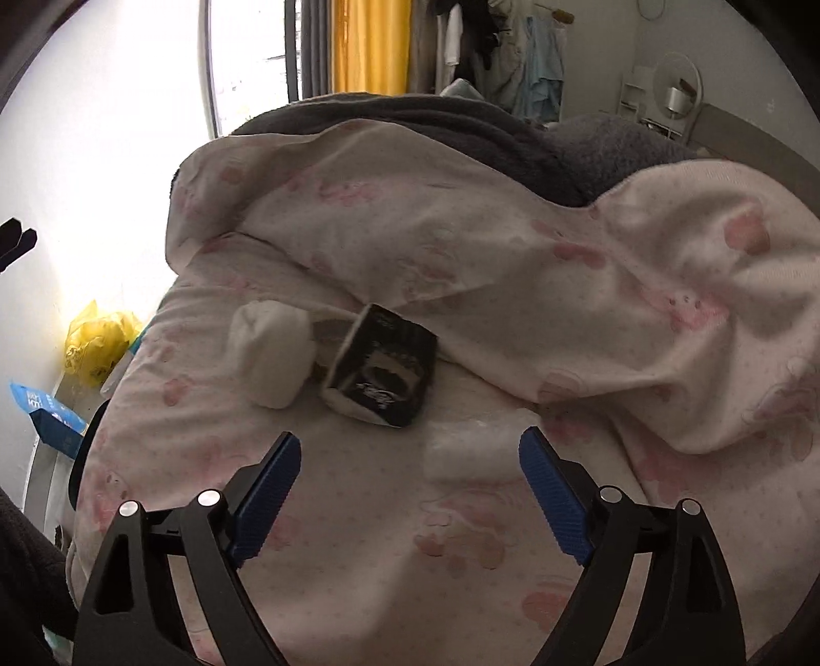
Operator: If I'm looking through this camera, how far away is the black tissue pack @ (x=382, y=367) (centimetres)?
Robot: 17.3 centimetres
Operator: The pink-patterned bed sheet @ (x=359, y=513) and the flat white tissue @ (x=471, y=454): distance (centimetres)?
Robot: 6.4 centimetres
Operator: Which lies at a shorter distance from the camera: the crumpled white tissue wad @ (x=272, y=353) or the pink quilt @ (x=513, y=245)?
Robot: the crumpled white tissue wad
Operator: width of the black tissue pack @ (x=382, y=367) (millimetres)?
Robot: 58 millimetres
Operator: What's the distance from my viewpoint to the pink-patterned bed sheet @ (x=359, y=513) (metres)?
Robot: 0.140 metres
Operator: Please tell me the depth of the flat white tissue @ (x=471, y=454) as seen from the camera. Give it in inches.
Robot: 5.2 inches
